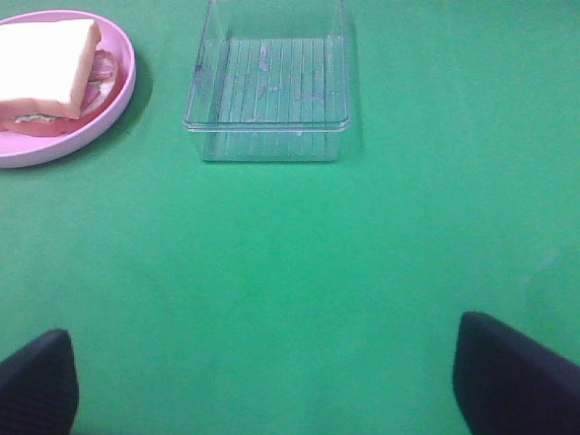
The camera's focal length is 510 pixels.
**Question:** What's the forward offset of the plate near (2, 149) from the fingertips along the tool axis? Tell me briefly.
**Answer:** That'd be 34.9 centimetres.

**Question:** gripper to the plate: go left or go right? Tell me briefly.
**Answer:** Left for the plate.

